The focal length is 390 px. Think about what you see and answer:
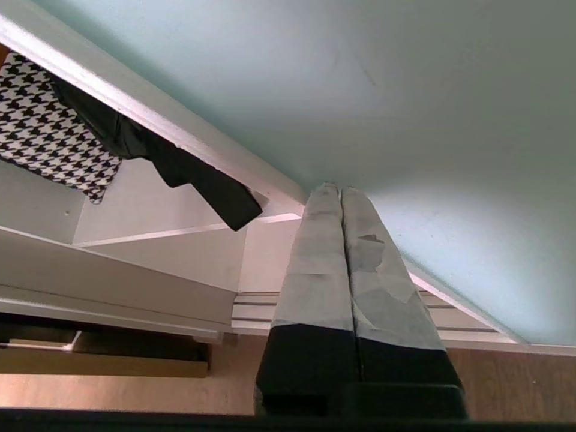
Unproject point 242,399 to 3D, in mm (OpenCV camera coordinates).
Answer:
(-121, 480, 1013)

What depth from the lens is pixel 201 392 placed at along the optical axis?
1.093 metres

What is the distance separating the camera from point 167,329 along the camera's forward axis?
91.1cm

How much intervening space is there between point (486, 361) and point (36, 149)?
0.872m

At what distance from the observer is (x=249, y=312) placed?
1.016 meters

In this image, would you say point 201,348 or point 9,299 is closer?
point 9,299

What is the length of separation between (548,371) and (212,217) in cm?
64.2

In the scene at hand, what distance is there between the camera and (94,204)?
715 millimetres

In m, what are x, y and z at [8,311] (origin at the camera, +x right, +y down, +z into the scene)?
(-0.518, 0.177, 0.727)

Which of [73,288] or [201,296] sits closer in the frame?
[73,288]

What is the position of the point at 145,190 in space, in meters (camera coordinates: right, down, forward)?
(-0.228, -0.041, 0.625)

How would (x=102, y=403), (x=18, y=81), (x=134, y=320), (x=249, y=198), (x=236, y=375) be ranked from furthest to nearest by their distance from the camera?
1. (x=102, y=403)
2. (x=236, y=375)
3. (x=134, y=320)
4. (x=18, y=81)
5. (x=249, y=198)

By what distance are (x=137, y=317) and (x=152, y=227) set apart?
1.135ft

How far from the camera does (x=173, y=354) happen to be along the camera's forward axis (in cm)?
106.4

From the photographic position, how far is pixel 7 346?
78.5cm

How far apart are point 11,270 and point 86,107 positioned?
39.3 cm

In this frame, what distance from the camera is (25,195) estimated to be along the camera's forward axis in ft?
2.216

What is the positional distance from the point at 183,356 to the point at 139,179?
0.635 metres

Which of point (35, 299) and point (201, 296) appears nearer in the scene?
point (35, 299)

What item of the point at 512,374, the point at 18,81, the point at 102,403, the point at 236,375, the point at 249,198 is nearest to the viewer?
the point at 249,198

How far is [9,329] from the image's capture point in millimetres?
798

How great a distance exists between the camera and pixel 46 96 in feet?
1.951

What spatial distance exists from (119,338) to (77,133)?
548 millimetres
